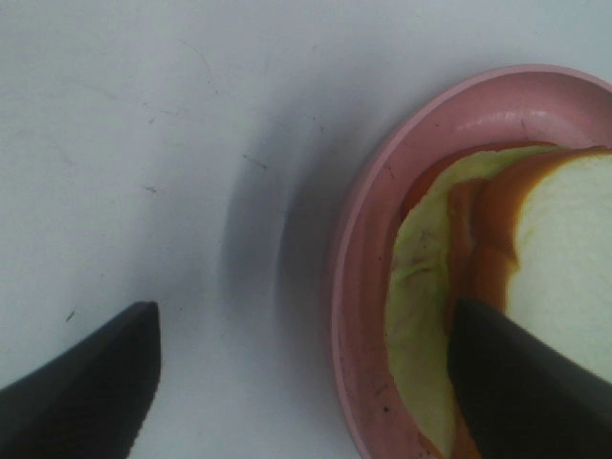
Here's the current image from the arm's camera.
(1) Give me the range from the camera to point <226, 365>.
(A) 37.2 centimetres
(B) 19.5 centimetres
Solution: B
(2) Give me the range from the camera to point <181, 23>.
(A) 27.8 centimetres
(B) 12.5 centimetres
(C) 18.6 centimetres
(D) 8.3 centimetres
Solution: C
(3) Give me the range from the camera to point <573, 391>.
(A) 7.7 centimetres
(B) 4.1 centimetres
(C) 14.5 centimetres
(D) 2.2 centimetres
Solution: A
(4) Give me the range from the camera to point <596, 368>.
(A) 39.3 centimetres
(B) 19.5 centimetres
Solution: B
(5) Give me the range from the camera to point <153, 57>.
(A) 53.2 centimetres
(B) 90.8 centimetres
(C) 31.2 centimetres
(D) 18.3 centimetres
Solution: D
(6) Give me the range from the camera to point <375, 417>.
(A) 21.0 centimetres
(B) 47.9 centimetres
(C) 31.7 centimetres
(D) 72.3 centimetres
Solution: A
